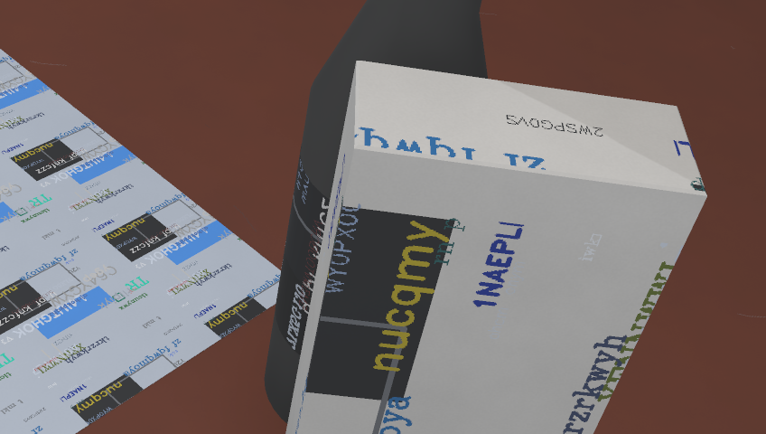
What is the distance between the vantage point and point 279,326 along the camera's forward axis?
412 millimetres

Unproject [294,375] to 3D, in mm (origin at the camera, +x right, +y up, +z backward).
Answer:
(-33, -58, -414)

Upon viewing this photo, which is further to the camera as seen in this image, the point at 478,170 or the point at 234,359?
the point at 234,359

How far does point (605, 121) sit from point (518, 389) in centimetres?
8.9

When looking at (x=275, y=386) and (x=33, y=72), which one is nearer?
(x=275, y=386)

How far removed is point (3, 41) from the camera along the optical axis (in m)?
0.581

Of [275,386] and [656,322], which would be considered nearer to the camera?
[275,386]

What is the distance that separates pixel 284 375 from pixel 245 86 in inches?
8.46

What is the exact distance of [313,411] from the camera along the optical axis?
0.352 meters

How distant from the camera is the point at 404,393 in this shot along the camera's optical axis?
0.346 m

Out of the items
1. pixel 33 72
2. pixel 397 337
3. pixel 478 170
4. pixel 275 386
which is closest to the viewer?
pixel 478 170

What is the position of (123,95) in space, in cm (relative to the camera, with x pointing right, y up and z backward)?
(-13.0, 6.1, -56.5)

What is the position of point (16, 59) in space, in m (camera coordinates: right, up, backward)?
(-0.186, 0.080, -0.572)

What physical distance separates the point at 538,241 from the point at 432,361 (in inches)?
2.19

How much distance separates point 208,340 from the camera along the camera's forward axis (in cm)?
45.6

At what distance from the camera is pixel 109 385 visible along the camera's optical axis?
43.0cm

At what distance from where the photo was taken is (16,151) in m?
0.520

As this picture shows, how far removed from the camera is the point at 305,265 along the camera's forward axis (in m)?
0.380

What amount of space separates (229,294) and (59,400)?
87 millimetres

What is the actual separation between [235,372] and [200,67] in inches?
8.17

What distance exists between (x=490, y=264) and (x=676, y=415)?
198 mm

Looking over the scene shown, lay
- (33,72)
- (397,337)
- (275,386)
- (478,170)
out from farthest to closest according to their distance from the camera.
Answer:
(33,72) > (275,386) > (397,337) > (478,170)

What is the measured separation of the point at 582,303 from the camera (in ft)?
1.050
